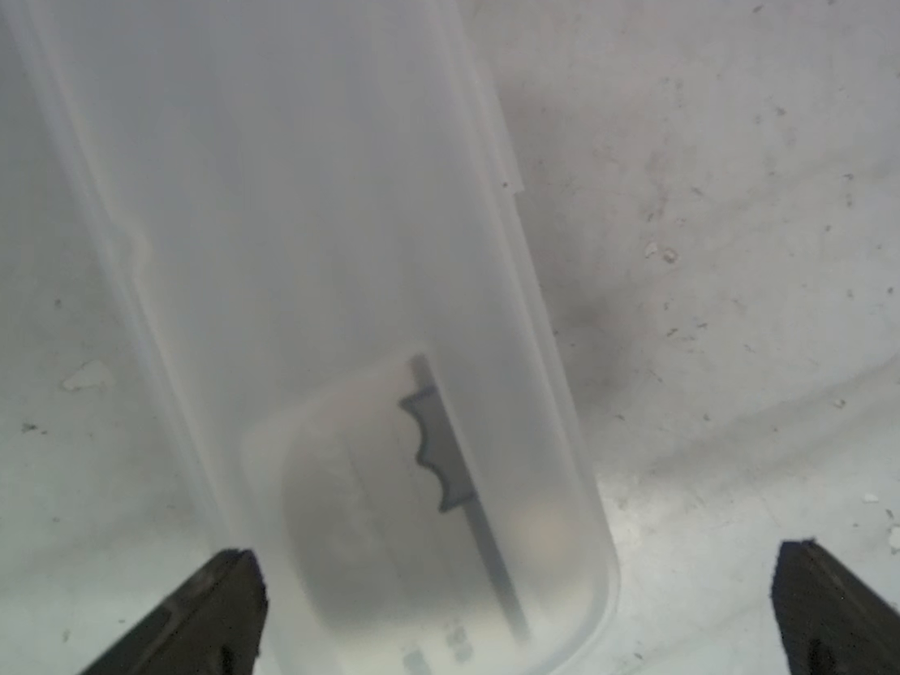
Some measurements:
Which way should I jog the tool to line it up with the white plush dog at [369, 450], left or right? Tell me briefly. I don't see any white plush dog in this image.
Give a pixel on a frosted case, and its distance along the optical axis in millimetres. [287, 192], 109 mm
